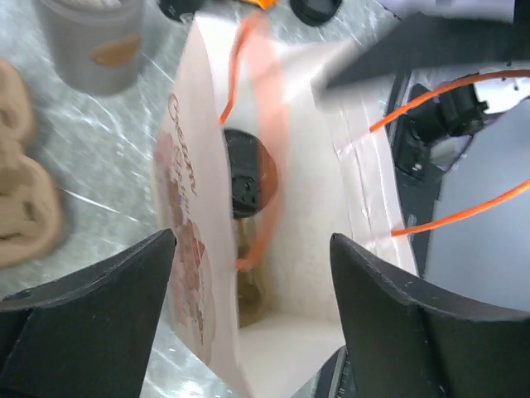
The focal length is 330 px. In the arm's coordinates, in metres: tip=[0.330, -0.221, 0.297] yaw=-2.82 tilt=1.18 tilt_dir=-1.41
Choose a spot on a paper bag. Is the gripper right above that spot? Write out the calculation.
Paper bag: pixel (339, 186)
Where the gripper would land: (237, 245)
Error right in the picture: about 0.097 m
Error up in the picture: about 0.058 m
Picture right, in the arm's axes = (cos(yaw), sin(yaw)) = (cos(-2.82), sin(-2.82)) = (-0.949, -0.316)
Picture up, in the arm's axes = (-sin(yaw), cos(yaw)) = (0.316, -0.949)
Move = error right * picture right + error up * picture up = 0.097 * (-0.949, -0.316) + 0.058 * (0.316, -0.949) = (-0.074, -0.086) m
Target = tip + move = (0.330, -0.221) + (-0.074, -0.086) = (0.256, -0.307) m
Length of the move = sqrt((-0.074)^2 + (-0.086)^2) = 0.113 m
Lined up (within 0.02 m)? 0.113 >= 0.02, so no
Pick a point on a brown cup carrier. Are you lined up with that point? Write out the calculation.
Brown cup carrier: pixel (30, 209)
Where the gripper would land: (237, 245)
Error right in the picture: about -0.161 m
Error up in the picture: about 0.056 m
Picture right, in the arm's axes = (cos(yaw), sin(yaw)) = (cos(-2.82), sin(-2.82)) = (-0.949, -0.316)
Picture up, in the arm's axes = (-sin(yaw), cos(yaw)) = (0.316, -0.949)
Move = error right * picture right + error up * picture up = -0.161 * (-0.949, -0.316) + 0.056 * (0.316, -0.949) = (0.170, -0.002) m
Target = tip + move = (0.330, -0.221) + (0.170, -0.002) = (0.500, -0.223) m
Length of the move = sqrt(0.170^2 + (-0.002)^2) = 0.170 m
Lined up (within 0.02 m)? 0.170 >= 0.02, so no
